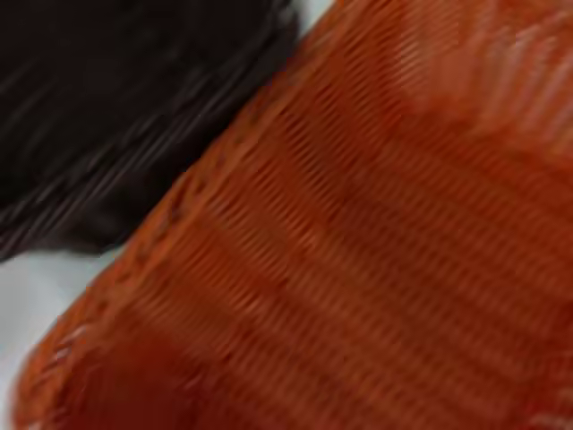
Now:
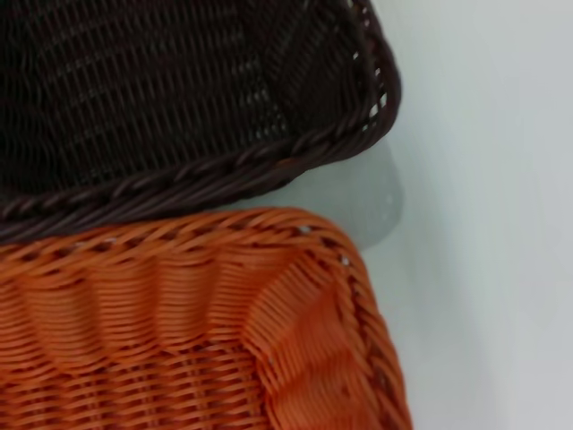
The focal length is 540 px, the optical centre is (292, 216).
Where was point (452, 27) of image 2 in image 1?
out of view
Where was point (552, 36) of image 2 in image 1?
out of view
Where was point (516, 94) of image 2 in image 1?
out of view
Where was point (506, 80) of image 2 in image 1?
out of view
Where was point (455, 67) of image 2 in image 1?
out of view
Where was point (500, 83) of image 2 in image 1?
out of view
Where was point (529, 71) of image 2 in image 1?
out of view
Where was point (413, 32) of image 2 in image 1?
out of view
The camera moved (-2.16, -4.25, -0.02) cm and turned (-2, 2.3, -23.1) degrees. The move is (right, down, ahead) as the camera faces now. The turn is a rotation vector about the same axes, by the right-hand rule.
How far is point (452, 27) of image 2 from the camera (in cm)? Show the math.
Match in image 1: out of view, so can't triangulate
Depth by eye: about 32.8 cm
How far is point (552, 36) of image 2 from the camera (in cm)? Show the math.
Match in image 1: out of view, so can't triangulate
Depth by eye: about 32.9 cm
